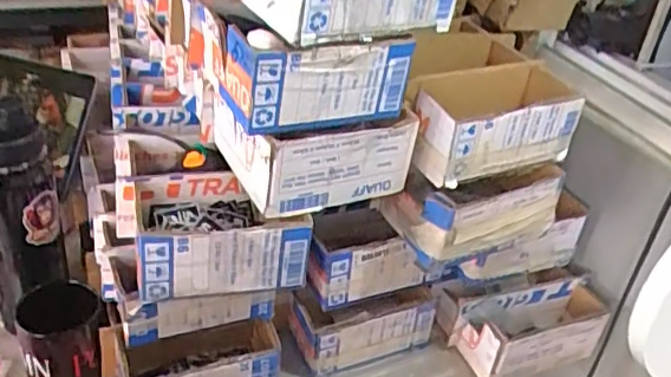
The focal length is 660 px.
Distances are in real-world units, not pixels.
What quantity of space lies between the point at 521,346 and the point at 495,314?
0.069 meters

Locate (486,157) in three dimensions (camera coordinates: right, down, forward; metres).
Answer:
(0.145, -0.030, 0.639)

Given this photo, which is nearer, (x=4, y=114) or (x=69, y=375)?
(x=4, y=114)

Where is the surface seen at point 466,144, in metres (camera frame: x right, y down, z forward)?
(0.122, -0.041, 0.617)

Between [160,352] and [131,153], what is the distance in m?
0.222

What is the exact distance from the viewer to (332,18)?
0.503 meters

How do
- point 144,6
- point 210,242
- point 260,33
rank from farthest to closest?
1. point 144,6
2. point 210,242
3. point 260,33

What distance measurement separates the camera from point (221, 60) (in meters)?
0.564

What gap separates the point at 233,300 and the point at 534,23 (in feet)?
1.584

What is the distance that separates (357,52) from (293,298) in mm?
337

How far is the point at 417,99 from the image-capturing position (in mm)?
646

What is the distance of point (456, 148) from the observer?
0.616 metres

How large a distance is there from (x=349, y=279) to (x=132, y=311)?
22.9cm

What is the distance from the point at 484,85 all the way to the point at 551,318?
331 millimetres

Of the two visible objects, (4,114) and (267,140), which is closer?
(267,140)

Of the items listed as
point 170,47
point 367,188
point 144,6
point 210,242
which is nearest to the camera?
point 210,242

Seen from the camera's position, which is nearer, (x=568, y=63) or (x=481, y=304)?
(x=481, y=304)

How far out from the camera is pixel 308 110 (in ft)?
1.814

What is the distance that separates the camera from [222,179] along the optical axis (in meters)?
0.640

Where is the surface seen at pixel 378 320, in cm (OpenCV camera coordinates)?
(4.8, 14.7, 73.7)

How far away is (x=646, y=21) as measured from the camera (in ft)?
2.811

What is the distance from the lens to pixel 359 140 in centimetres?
58.4

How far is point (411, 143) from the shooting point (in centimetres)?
63.1
